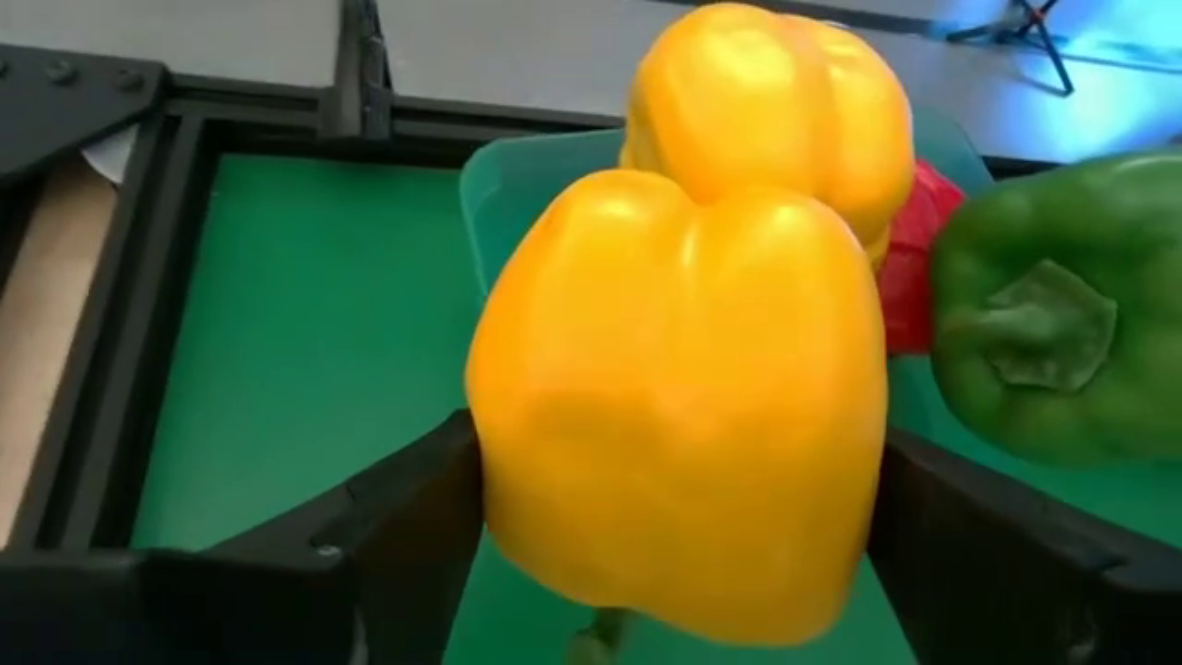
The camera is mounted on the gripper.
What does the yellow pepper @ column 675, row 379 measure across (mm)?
Approx. 63mm
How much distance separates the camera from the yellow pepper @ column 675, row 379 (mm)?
Approx. 81mm
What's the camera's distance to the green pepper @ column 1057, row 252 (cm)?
Approx. 13.3cm
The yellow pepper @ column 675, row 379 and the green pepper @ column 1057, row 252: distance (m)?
Approx. 0.110m
